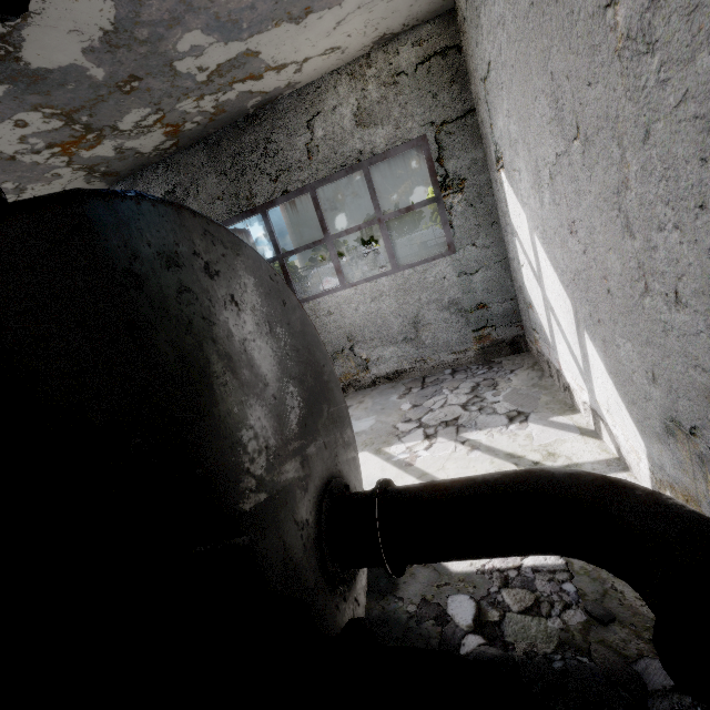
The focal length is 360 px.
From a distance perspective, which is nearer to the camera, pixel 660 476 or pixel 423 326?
pixel 660 476

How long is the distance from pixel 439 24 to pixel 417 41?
18.1 inches

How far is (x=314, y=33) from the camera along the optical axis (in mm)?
6051

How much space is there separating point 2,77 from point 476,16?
264 inches

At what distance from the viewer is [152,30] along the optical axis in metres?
4.90

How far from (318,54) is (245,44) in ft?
5.03

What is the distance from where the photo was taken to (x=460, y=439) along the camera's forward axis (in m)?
5.55

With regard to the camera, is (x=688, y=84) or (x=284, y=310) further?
(x=284, y=310)

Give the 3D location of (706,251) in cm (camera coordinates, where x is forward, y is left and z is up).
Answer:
(195, -193, 57)

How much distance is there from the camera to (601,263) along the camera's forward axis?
3256 millimetres

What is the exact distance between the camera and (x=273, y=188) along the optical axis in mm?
8258

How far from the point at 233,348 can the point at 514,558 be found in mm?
3192

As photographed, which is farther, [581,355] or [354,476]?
[581,355]

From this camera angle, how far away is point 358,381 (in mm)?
9273

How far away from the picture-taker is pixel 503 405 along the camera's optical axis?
6086 mm

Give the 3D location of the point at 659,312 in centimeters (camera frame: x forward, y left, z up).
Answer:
(254, -218, 31)

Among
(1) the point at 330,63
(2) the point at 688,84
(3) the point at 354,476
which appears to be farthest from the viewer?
(1) the point at 330,63

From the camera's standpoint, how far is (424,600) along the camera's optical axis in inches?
128

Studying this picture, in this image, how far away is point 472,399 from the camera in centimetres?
657

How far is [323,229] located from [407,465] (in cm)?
571

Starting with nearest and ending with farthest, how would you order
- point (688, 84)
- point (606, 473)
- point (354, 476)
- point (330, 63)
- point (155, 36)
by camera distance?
1. point (688, 84)
2. point (354, 476)
3. point (606, 473)
4. point (155, 36)
5. point (330, 63)

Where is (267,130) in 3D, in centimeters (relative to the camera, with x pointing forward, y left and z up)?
(791, 194, 501)

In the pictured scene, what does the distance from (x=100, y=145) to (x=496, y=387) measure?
9.29 m
